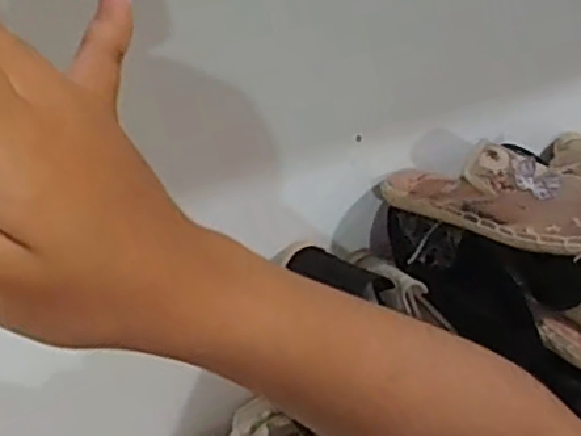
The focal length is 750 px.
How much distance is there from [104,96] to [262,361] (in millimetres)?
107

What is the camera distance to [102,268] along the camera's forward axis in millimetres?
231

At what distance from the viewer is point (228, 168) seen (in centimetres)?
79.0

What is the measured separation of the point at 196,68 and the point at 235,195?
139 millimetres

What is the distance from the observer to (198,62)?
2.399 ft

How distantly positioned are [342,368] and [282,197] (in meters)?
0.56

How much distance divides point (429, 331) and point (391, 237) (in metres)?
0.51

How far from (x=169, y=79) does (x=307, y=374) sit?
0.50 meters

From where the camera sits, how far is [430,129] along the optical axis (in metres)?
0.85

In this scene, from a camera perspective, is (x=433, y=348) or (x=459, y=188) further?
(x=459, y=188)

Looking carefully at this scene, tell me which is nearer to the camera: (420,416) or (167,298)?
(167,298)

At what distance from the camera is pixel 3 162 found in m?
0.21

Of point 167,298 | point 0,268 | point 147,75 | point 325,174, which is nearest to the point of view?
point 0,268

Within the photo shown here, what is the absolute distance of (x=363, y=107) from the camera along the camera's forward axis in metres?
0.81

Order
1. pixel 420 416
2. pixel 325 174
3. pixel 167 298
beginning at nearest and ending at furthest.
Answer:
pixel 167 298
pixel 420 416
pixel 325 174

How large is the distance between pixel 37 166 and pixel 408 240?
61.5 centimetres

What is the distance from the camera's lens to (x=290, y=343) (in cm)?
27.3

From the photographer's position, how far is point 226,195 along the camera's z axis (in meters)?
0.80

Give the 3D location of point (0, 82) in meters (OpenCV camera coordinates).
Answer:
(-0.074, -0.036, 0.213)

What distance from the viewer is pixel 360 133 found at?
0.82 meters

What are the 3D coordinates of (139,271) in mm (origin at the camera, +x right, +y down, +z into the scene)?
(-44, 16, 239)

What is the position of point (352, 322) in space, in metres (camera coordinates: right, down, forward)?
(0.025, 0.041, 0.295)

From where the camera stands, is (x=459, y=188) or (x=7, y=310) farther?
(x=459, y=188)
